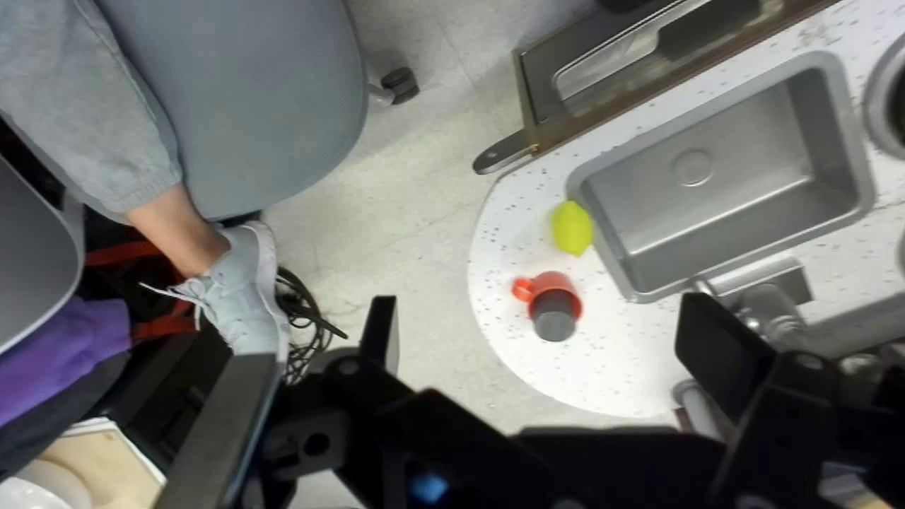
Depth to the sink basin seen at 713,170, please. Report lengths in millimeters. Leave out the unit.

565

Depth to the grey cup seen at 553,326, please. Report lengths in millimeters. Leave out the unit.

524

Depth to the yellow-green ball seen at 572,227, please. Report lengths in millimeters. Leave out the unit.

504

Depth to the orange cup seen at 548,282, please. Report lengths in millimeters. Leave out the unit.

566

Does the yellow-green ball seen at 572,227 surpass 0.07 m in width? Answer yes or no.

No

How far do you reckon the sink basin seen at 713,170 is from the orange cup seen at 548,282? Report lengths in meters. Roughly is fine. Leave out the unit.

0.22

